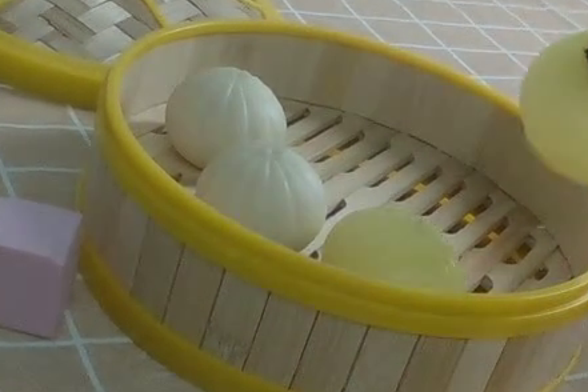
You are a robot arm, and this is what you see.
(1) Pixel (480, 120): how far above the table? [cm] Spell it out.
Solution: Five centimetres
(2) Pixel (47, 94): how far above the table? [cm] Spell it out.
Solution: Zero centimetres
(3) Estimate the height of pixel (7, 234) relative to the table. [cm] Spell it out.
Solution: Three centimetres
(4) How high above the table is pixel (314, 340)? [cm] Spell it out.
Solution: Four centimetres
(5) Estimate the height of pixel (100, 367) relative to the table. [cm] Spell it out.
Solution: Zero centimetres
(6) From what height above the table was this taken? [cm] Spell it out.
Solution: Twenty-seven centimetres
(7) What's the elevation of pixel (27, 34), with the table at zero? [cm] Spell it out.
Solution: Two centimetres
